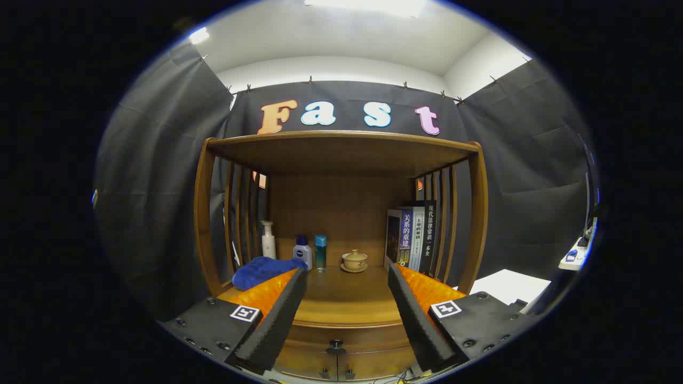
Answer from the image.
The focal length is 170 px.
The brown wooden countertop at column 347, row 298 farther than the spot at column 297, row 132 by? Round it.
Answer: by 0.10 meters
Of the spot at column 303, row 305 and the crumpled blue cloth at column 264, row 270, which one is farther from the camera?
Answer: the crumpled blue cloth at column 264, row 270
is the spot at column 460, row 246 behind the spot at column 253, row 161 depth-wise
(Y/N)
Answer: Y
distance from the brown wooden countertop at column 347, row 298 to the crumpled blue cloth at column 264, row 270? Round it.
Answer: roughly 0.22 meters
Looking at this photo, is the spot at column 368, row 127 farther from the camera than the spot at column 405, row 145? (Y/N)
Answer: Y
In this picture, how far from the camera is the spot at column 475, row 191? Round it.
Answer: It's about 0.28 meters away.
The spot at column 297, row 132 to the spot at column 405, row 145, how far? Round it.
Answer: Around 0.19 meters, point to point.
